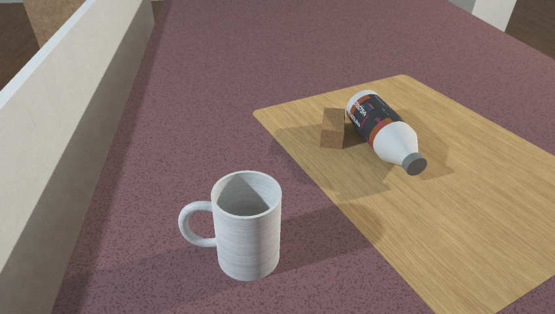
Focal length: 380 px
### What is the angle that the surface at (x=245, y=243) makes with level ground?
~90 deg.

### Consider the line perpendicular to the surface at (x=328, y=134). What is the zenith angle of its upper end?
~90 deg.

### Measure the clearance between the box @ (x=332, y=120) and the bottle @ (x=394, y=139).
~0.004 m.

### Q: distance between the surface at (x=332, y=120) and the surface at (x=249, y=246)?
~0.295 m.

